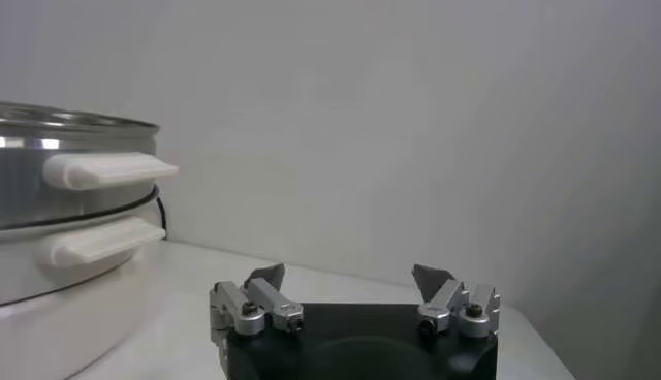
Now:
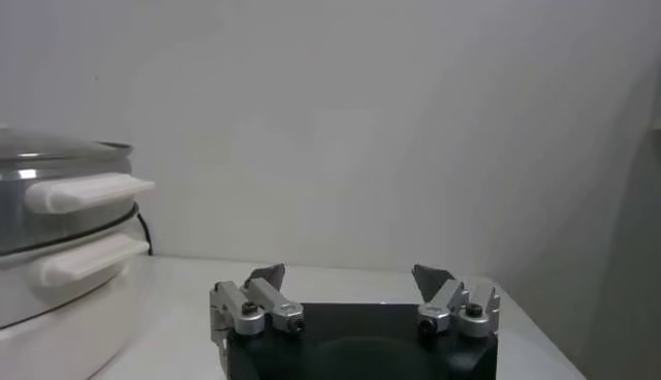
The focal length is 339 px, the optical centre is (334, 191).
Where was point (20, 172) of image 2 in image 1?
[42, 142]
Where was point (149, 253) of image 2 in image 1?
[164, 239]
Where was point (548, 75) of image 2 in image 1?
[608, 97]
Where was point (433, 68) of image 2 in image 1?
[480, 78]
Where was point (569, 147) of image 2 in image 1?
[622, 177]
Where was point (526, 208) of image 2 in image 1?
[565, 237]
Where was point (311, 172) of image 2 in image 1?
[338, 174]
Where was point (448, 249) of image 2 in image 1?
[474, 271]
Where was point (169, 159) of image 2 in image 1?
[195, 145]
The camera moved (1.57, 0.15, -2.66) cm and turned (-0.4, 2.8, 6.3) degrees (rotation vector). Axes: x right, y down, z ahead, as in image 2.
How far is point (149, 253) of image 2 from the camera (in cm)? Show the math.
In image 1: (164, 239)
Lens distortion: small
With the camera's turn undone = (164, 239) rotated by (0.4, -2.8, -6.3) degrees = (149, 258)
Parallax in y = 258 − 253 = 5 px, too small to triangulate
Depth by eye ≈ 65.1 cm
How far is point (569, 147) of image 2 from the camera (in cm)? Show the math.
In image 1: (622, 177)
Lens distortion: small
With the camera's turn undone = (622, 177) rotated by (0.4, -2.8, -6.3) degrees = (592, 146)
Parallax in x = 592 − 569 = 23 px
Pixels from centre = 592 − 334 = 258 px
Depth = (focal length × move right − pixels from centre × move ahead) ÷ parallax = (339 × 1.57 − 258 × (-2.66)) ÷ 23 = (532.23 − (-686.28)) ÷ 23 = 1218.51 ÷ 23 = 53.0 cm
